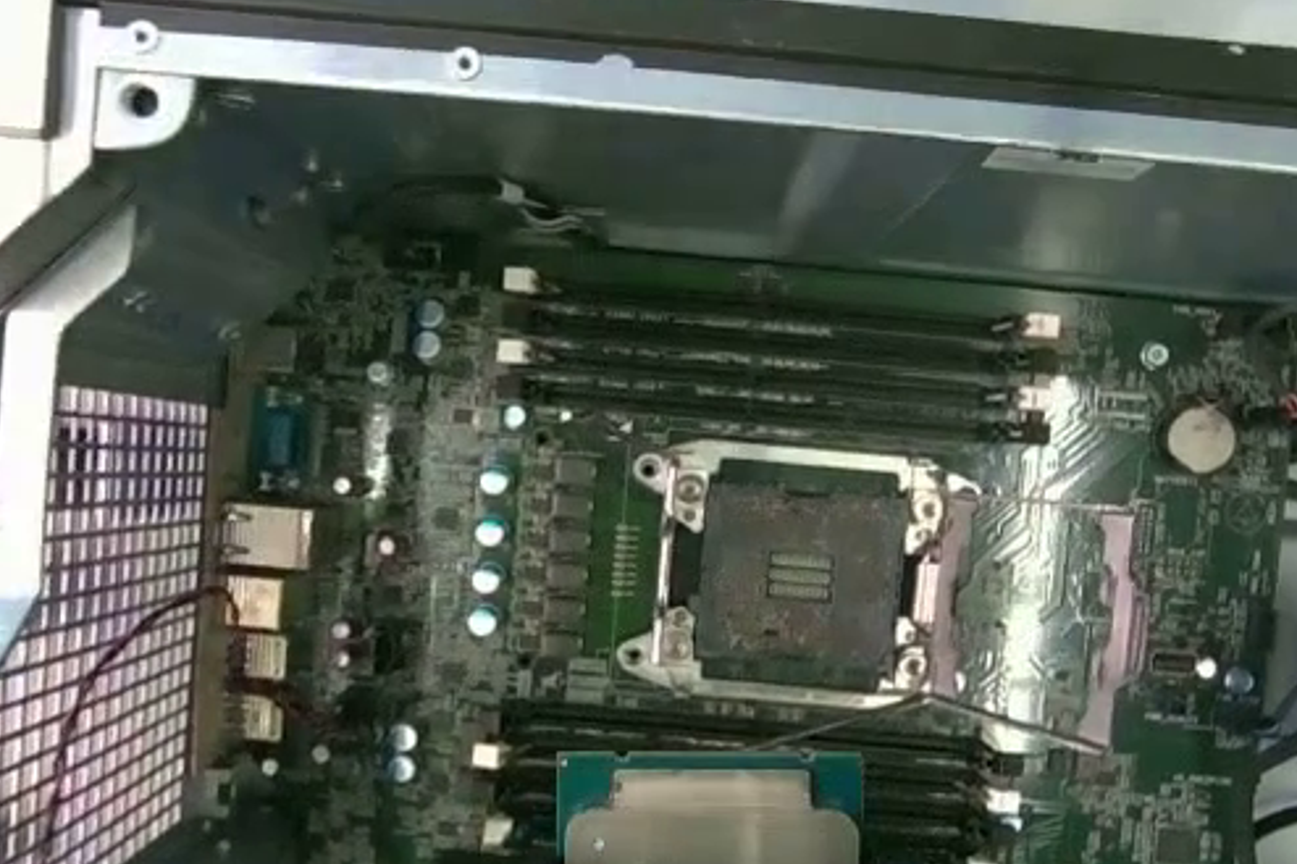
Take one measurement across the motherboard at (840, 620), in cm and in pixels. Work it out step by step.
Real size: about 29.8 cm
Edge pixels: (237, 604), (1268, 632)
Size in pixels = sqrt((1268 - 237)^2 + (632 - 604)^2) = 1031 px
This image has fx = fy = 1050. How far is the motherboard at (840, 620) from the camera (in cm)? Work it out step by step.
Distance from the camera = focal length * real size / size in pixels = 1050 * 29.8 / 1031 = 30.3 cm
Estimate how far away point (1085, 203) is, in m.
0.224
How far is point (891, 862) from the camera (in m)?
0.147
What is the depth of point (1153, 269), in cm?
27.5
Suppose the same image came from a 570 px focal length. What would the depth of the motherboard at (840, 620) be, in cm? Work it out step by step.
Distance from the camera = focal length * real size / size in pixels = 570 * 29.8 / 1031 = 16.5 cm
